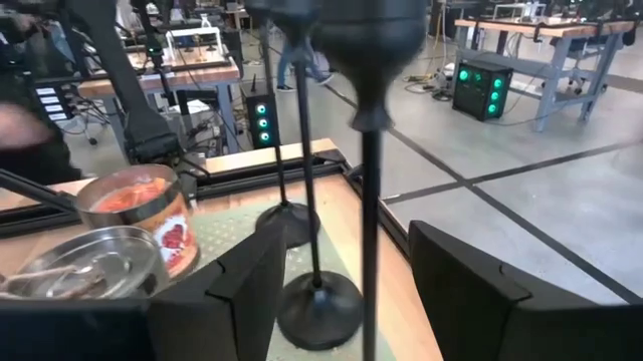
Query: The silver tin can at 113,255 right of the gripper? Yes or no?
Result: No
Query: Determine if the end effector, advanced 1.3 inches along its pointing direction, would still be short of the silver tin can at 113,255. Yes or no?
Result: Yes
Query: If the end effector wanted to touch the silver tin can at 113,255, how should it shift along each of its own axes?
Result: 5.4 inches left / 2.2 inches down / 2.8 inches forward
